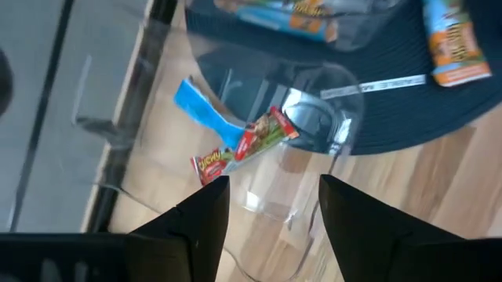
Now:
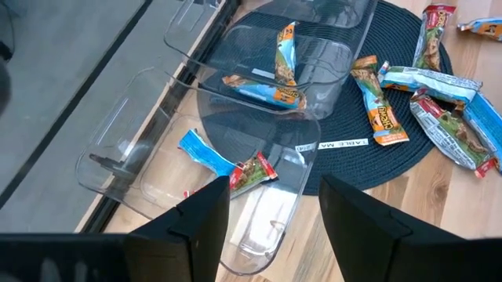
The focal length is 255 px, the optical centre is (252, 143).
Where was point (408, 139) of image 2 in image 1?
[489, 73]
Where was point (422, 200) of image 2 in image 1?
[492, 158]
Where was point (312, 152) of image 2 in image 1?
[345, 101]
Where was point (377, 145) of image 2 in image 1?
[437, 86]
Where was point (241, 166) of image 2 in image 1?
[252, 128]
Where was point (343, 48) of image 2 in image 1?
out of view
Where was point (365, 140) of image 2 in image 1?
[421, 77]
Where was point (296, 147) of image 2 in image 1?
[322, 93]
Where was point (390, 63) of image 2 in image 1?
out of view
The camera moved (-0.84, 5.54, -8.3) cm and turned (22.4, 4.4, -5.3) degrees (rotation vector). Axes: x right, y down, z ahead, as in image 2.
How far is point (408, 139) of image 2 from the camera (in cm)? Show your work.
Match in image 1: (489, 73)
Lens distortion: small
With the camera's turn undone = (489, 73) rotated by (-22.4, -4.4, 5.3) degrees = (453, 195)
Disparity in y = 195 - 139 = 56 px
Pixels from centre = 195 - 143 = 52 px
Depth = (focal length × move down - pixels from centre × move ahead) / disparity = (255 × 5.54 - 52 × (-8.3)) / 56 = (1412.7 - (-431.6)) / 56 = 1844.3 / 56 = 32.9 cm
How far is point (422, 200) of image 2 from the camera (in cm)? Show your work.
Match in image 1: (492, 158)
Lens distortion: small
With the camera's turn undone = (492, 158) rotated by (-22.4, -4.4, 5.3) degrees = (476, 285)
Disparity in y = 285 - 200 = 85 px
Pixels from centre = 285 - 143 = 142 px
Depth = (focal length × move down - pixels from centre × move ahead) / disparity = (255 × 5.54 - 142 × (-8.3)) / 85 = (1412.7 - (-1178.6)) / 85 = 2591.3 / 85 = 30.5 cm
